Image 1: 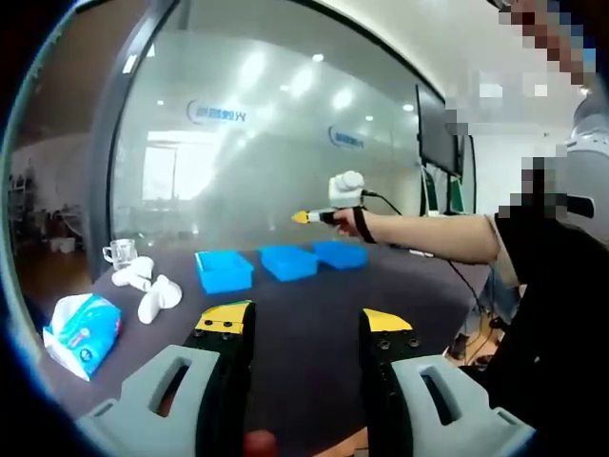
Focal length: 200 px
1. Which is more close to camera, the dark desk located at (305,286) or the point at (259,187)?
dark desk located at (305,286)
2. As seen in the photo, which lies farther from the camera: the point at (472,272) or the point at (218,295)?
point at (472,272)
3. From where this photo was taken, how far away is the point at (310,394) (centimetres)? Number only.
16.0
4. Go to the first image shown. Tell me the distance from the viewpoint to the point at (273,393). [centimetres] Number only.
15.7
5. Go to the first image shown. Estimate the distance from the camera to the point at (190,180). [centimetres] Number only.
62.1
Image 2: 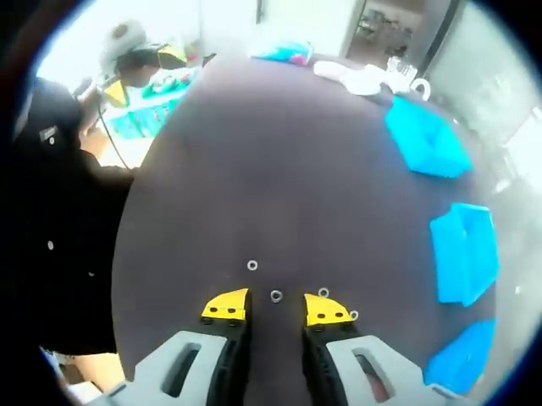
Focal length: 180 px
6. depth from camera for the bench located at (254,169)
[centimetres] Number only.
17.8
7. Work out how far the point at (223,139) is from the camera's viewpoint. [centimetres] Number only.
19.2
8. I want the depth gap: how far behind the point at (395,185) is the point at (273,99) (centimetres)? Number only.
4.0
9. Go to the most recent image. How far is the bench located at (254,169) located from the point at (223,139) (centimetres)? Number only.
6.0
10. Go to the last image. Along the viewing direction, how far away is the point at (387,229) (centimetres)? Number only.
16.7
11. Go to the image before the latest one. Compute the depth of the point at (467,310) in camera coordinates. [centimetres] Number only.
29.9
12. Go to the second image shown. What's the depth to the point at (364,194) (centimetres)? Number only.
18.0
